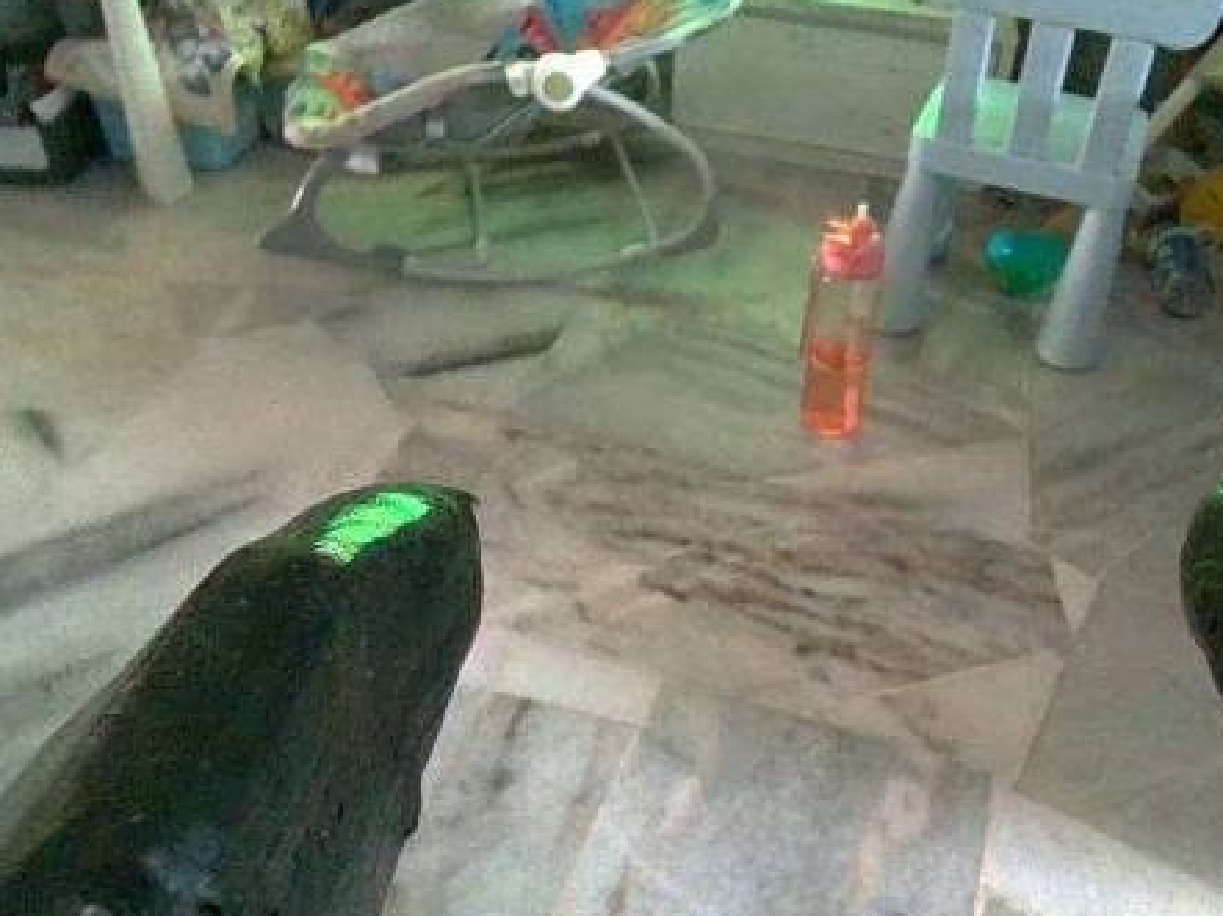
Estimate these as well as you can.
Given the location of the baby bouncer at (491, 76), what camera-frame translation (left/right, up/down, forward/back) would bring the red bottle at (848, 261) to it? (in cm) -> left 44.0 cm, up 27.9 cm and forward 23.2 cm
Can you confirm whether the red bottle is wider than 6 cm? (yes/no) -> yes
